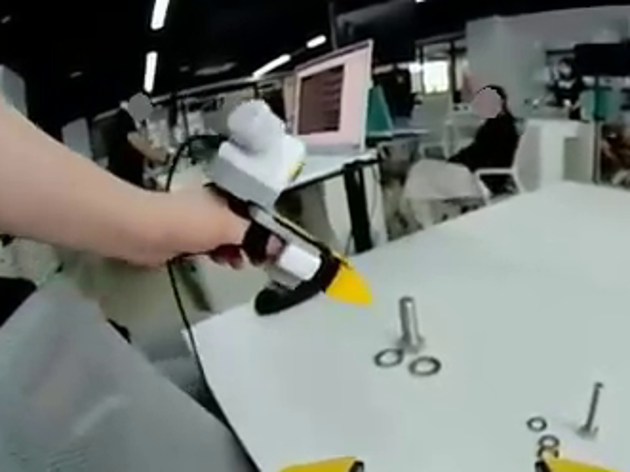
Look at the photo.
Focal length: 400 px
* **the point at (478, 195) z distance from camera (cm):** 228
* **measured distance the point at (431, 189) to the point at (229, 415) (cm):** 225
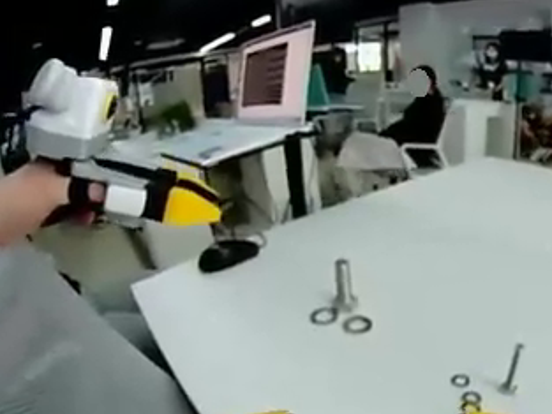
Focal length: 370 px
* **the point at (156, 53) z distance from camera (cm):** 520
* **measured distance the point at (163, 185) to the point at (485, 133) (cm):** 386
